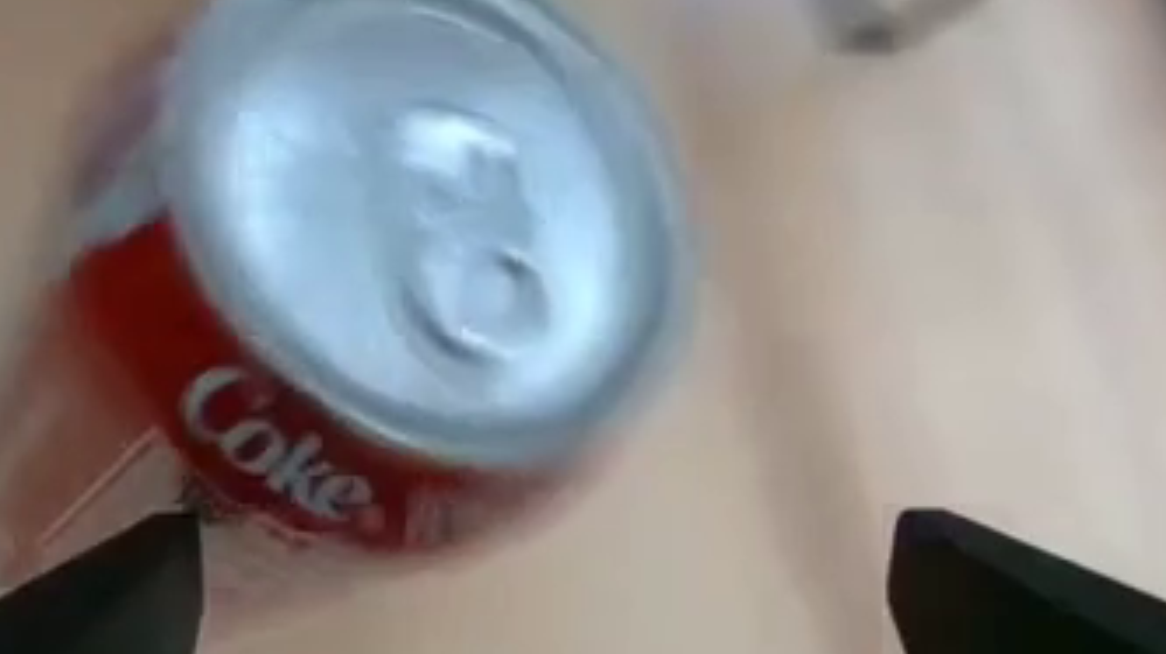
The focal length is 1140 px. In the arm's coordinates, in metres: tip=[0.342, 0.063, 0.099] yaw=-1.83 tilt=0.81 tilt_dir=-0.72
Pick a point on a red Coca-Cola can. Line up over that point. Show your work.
Red Coca-Cola can: pixel (365, 313)
Going straight down, the gripper lands at: (243, 648)
Offset right in the picture ~ -0.018 m (as if seen from straight overhead; perspective puts the point's pixel right of the landing spot)
Offset up in the picture ~ 0.022 m
Picture right, in the arm's axes = (cos(yaw), sin(yaw)) = (cos(-1.83), sin(-1.83)) = (-0.256, -0.967)
Picture up, in the arm's axes = (-sin(yaw), cos(yaw)) = (0.967, -0.256)
Move = offset right * picture right + offset up * picture up = -0.018 * (-0.256, -0.967) + 0.022 * (0.967, -0.256) = (0.026, 0.012) m
Target = tip + move = (0.342, 0.063) + (0.026, 0.012) = (0.368, 0.075) m
Length of the move = sqrt(0.026**2 + 0.012**2) = 0.029 m
Already lined up (within 0.02 m)? 0.029 >= 0.02, so no
